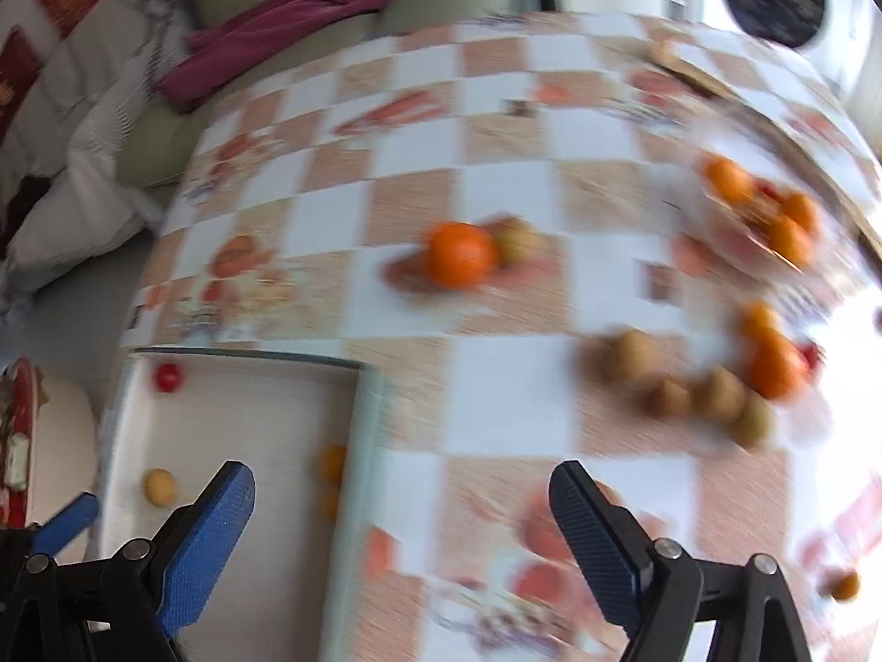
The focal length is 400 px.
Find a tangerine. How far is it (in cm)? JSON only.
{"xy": [461, 251], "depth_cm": 19.3}
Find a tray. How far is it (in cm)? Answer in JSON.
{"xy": [265, 650], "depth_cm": 17.7}
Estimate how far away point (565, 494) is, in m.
0.098
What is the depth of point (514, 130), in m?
0.246
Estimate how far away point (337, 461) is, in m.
0.189
